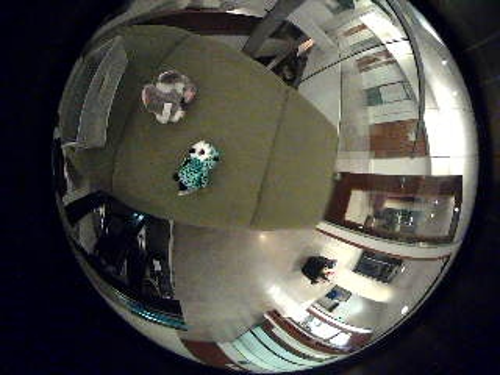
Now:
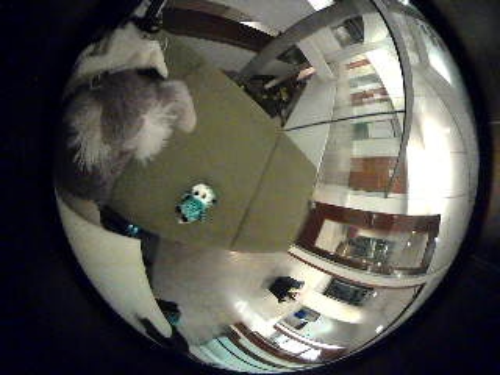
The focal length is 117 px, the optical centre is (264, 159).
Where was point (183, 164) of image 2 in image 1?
[181, 127]
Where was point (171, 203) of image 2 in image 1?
[169, 173]
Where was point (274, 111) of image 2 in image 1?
hidden
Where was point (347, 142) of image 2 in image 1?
[362, 110]
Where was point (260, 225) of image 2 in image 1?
[281, 195]
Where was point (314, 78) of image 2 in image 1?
[315, 50]
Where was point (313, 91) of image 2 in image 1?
[316, 62]
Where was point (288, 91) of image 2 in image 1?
[290, 68]
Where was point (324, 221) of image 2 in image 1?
[350, 191]
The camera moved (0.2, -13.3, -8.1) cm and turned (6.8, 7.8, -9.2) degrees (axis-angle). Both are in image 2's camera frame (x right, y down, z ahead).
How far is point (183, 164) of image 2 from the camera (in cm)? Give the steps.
Same point in image 1: (181, 127)
Lens distortion: too large to triangulate
Estimated depth ≈ 37.5 cm
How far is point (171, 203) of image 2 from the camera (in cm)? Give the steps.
Same point in image 1: (169, 173)
Lens distortion: too large to triangulate
Estimated depth ≈ 34.0 cm
